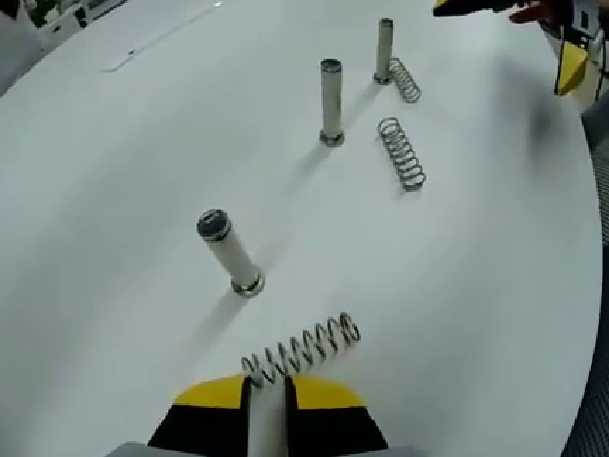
What's farther from the viewpoint: pixel 50,179 or pixel 392,349?
It's pixel 50,179.
Could you work out the distance between pixel 357,11 and pixel 317,289?
391 mm or so.
Depth to pixel 484,169, please.
Looks like 179 mm.
Estimate the distance from the camera to pixel 175,395.
Depth: 119 mm.
